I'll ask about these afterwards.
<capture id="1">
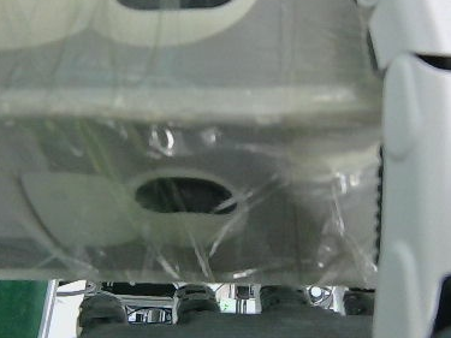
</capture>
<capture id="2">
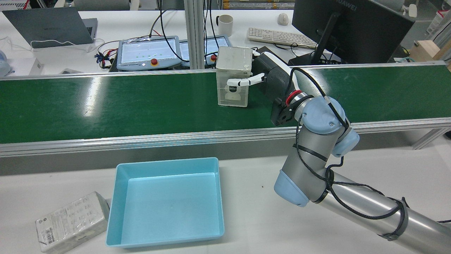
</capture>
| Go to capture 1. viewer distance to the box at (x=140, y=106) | 17 centimeters |
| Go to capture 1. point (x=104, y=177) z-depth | 20 centimeters |
